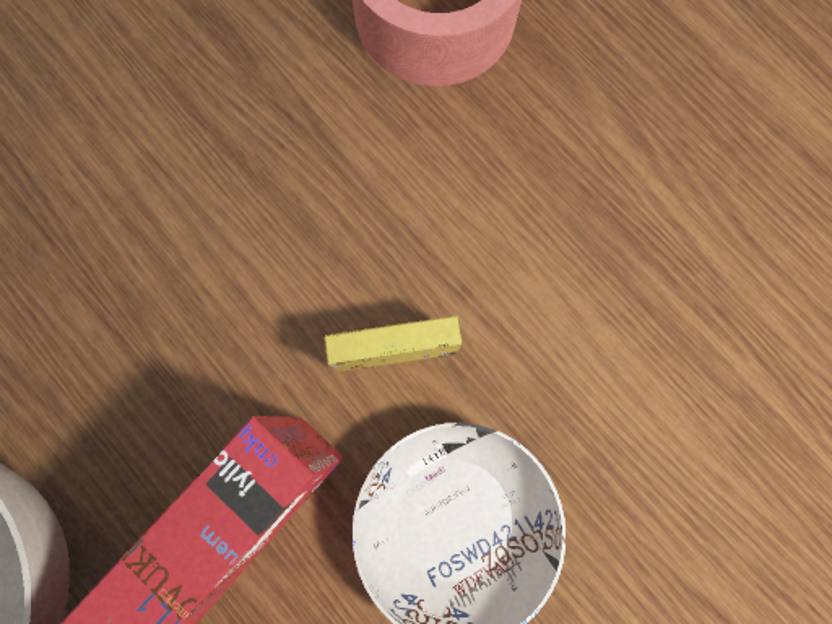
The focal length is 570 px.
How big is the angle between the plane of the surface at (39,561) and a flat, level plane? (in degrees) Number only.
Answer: 86
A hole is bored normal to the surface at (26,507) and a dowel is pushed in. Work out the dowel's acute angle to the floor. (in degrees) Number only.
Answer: 8
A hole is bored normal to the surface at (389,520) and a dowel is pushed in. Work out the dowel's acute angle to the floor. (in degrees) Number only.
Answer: 49
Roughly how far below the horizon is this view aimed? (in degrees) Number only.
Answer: 79
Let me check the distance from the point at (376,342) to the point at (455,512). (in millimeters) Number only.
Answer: 106
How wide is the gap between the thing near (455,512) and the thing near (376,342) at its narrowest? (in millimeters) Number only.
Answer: 37
